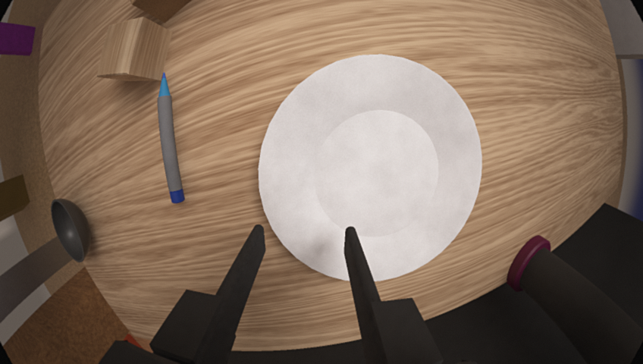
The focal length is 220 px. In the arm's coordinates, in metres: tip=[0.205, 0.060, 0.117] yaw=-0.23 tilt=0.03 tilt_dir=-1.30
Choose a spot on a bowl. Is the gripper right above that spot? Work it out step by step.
Bowl: at (79, 225)
Spot straight below the gripper: (305, 221)
Error right in the image: about -0.284 m
Error up in the image: about -0.021 m
Image right, in the arm's axes = (cos(yaw), sin(yaw)) = (cos(-0.23), sin(-0.23)) = (0.974, -0.228)
Image up, in the arm's axes = (-sin(yaw), cos(yaw)) = (0.228, 0.974)
Move = error right * image right + error up * image up = -0.284 * (0.974, -0.228) + (-0.021) * (0.228, 0.974) = (-0.281, 0.044) m
Target = tip + move = (0.205, 0.060) + (-0.281, 0.044) = (-0.076, 0.104) m
Distance to move = sqrt((-0.281)^2 + 0.044^2) = 0.284 m
Lined up (within 0.02 m)? 0.284 >= 0.02, so no
